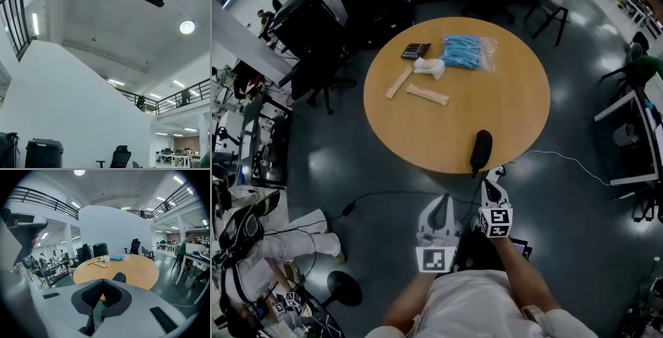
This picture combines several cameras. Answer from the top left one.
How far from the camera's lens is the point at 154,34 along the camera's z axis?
4.806 m

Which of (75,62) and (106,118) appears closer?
(106,118)

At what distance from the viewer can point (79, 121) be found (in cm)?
233.0

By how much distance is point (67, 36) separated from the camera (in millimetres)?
5747

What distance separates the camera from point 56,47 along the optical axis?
308.7 centimetres

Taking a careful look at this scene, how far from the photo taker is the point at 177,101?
4.399 meters

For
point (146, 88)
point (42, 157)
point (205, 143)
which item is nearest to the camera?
point (42, 157)

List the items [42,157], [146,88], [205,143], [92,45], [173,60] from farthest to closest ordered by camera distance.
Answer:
[146,88], [92,45], [173,60], [205,143], [42,157]

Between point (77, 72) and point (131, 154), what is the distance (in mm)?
2587

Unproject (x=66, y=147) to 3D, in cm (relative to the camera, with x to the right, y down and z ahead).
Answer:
(-84.8, 122.4, 195.9)

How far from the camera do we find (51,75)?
2635 mm

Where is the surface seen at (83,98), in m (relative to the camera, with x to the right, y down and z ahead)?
(-0.526, 0.335, 2.638)

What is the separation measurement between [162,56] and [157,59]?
431 millimetres

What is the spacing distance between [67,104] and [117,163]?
171.0 cm

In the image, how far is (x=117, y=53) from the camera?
20.570 ft

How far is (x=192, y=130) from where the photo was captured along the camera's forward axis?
5060 millimetres

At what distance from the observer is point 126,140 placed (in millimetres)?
2505

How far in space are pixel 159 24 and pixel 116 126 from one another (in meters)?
4.532

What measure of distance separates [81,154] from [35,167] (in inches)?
40.05

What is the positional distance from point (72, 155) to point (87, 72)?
6.846 feet

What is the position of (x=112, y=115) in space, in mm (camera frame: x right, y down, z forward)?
(178, 807, 2705)

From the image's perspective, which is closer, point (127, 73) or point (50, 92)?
point (50, 92)

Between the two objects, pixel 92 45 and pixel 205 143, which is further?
pixel 92 45
